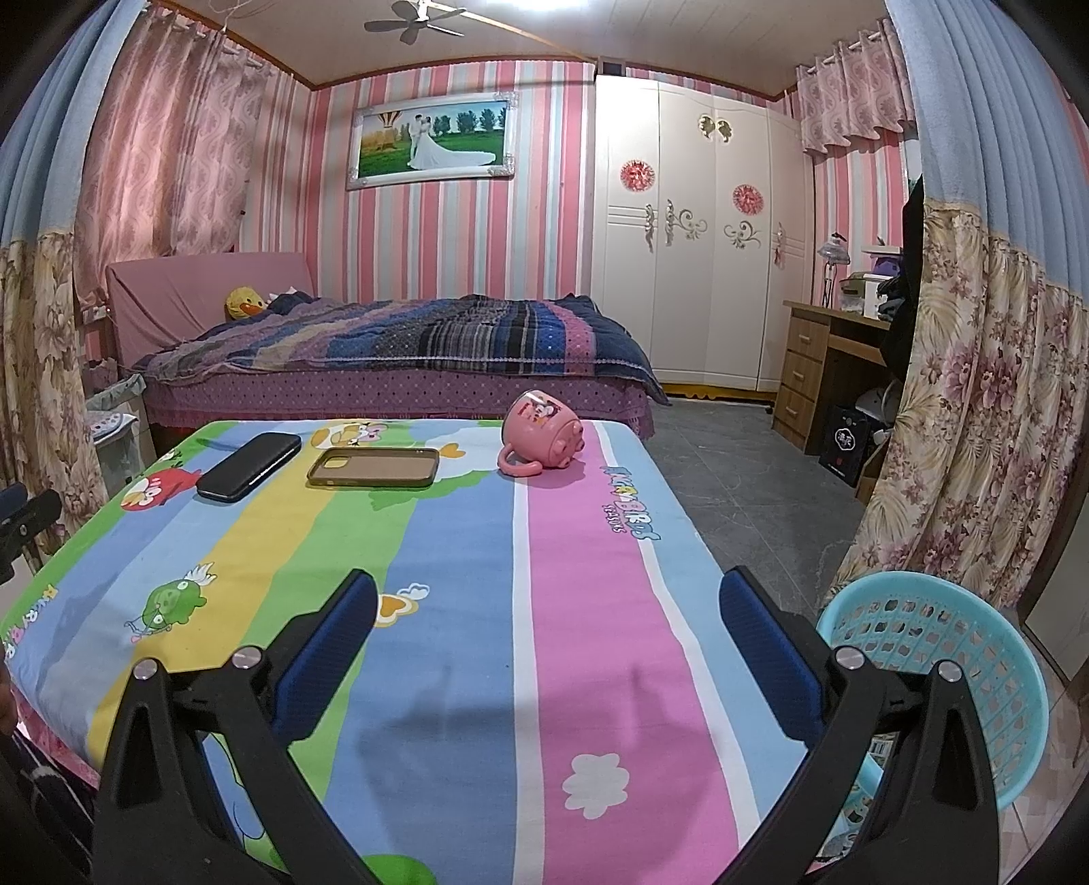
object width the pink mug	9 cm
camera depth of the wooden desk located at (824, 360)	168 cm
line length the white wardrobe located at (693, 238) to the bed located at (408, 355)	203 cm
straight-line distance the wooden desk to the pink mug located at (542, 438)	187 cm
